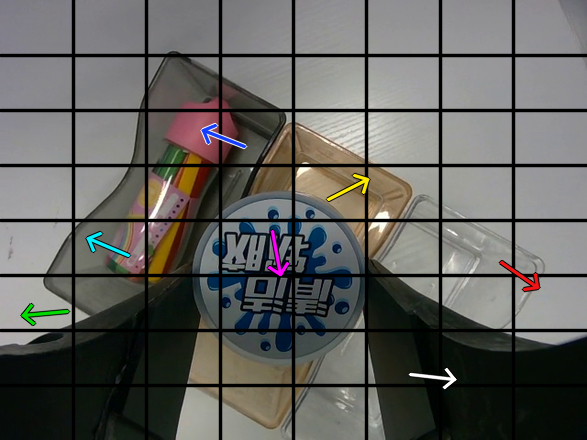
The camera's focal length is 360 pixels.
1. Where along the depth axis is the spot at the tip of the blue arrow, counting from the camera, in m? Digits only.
0.23
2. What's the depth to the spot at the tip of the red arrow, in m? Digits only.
0.26
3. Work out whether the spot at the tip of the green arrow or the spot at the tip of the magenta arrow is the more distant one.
spot at the tip of the green arrow
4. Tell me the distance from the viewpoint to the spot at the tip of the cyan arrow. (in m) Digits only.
0.22
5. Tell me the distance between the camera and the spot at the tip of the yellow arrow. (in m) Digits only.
0.21
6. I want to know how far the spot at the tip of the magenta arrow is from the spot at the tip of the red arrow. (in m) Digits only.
0.22
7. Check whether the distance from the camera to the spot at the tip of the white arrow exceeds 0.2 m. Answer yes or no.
no
